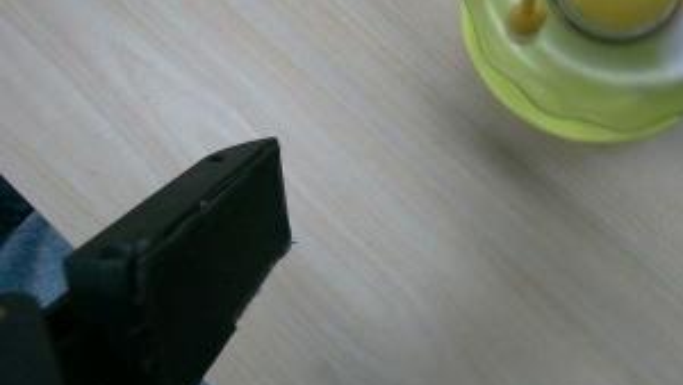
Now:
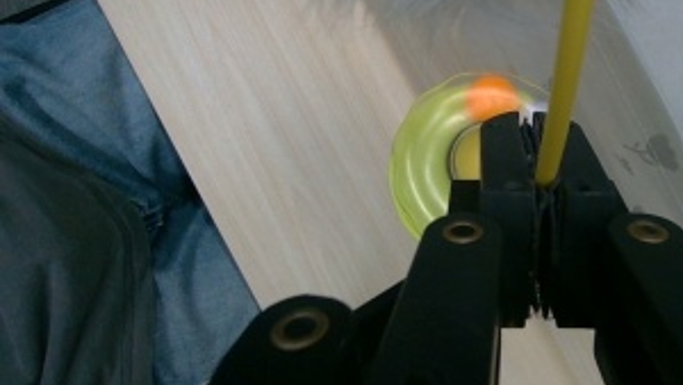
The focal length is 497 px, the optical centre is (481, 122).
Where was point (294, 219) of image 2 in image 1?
[135, 105]
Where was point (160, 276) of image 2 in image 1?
out of view
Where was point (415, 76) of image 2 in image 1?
out of view
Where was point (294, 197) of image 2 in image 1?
[123, 64]
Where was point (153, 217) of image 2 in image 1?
out of view
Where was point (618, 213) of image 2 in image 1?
on the gripper
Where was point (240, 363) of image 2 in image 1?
on the gripper
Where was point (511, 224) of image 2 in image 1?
on the gripper
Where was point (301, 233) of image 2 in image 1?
[155, 126]
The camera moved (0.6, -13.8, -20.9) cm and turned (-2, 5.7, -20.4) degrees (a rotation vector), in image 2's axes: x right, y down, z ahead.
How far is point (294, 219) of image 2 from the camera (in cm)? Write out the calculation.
In image 1: (135, 105)
Lens distortion: small
Corrected for the turn = (135, 105) rotated by (2, -5.7, 20.4) degrees = (88, -53)
Parallax in y = -53 - 219 = -272 px
Pixels from centre = -53 - 122 = -175 px
Depth = (focal length · move down - pixels from centre · move ahead) / parallax = (497 · (-13.8) - (-175) · (-20.9)) / (-272) = (-6858.6 - 3657.5) / (-272) = -10516.1 / (-272) = 38.7 cm
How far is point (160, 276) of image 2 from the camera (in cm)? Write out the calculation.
In image 1: out of view, so can't triangulate
Estimated depth ≈ 39.8 cm
